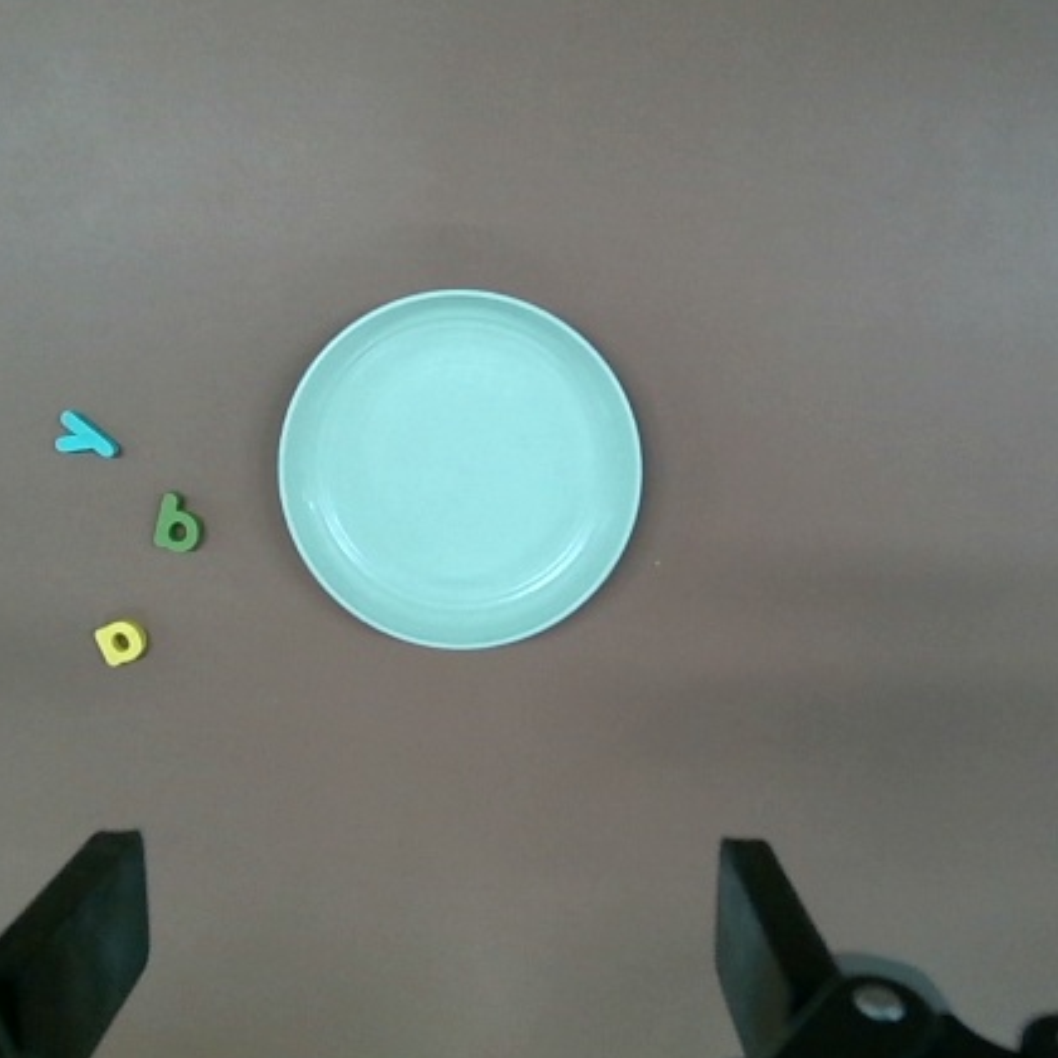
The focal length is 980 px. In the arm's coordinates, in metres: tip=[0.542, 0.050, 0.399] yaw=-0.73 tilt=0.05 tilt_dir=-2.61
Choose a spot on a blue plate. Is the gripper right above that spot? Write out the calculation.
Blue plate: at (462, 469)
Going straight down, the gripper lands at: (489, 499)
Offset right in the picture ≈ -0.014 m
Offset up in the picture ≈ 0.017 m
Picture right, in the arm's axes = (cos(yaw), sin(yaw)) = (cos(-0.73), sin(-0.73)) = (0.745, -0.667)
Picture up, in the arm's axes = (-sin(yaw), cos(yaw)) = (0.667, 0.745)
Move = offset right × picture right + offset up × picture up = -0.014 × (0.745, -0.667) + 0.017 × (0.667, 0.745) = (0.001, 0.022) m
Target = tip + move = (0.542, 0.050) + (0.001, 0.022) = (0.543, 0.072) m
Length of the move = √(0.001² + 0.022²) = 0.022 m
Lined up (within 0.02 m)? 0.022 ≥ 0.02, so no
